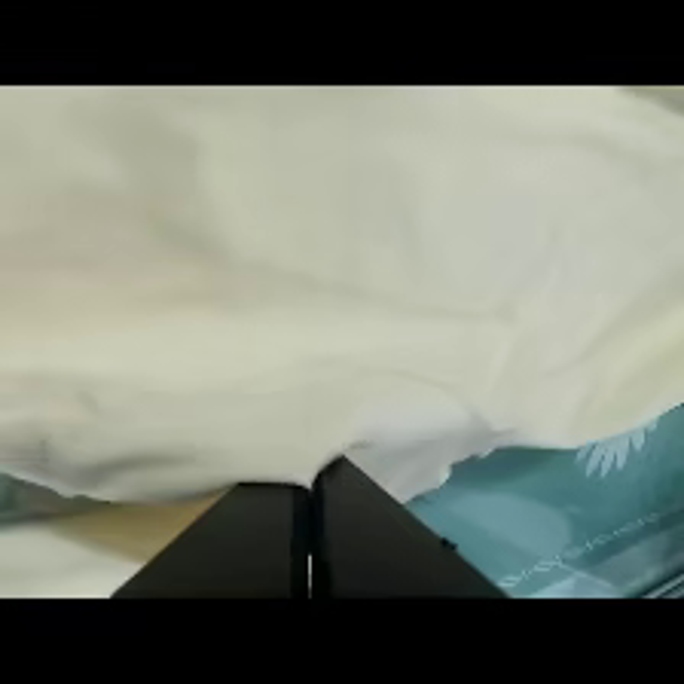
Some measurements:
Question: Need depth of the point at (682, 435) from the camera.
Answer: 20 in

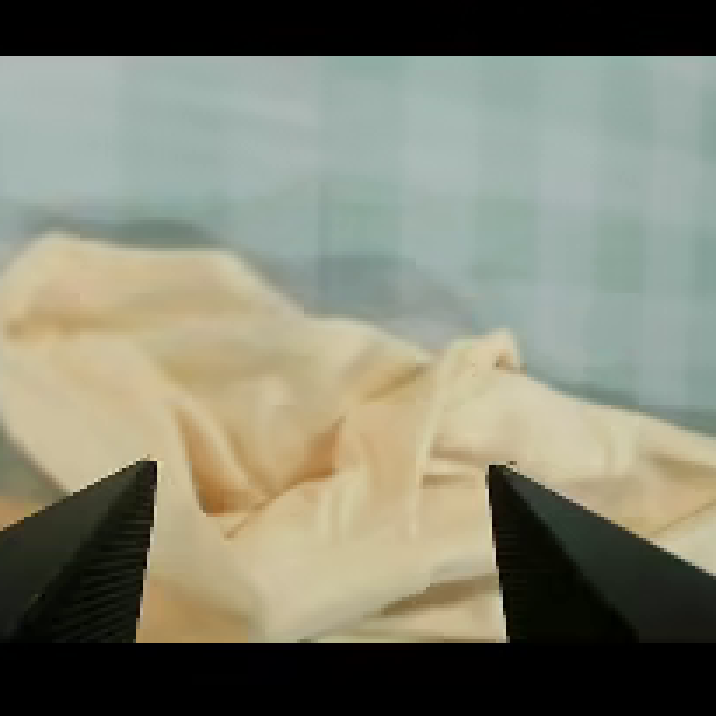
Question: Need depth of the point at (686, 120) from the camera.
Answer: 17 in

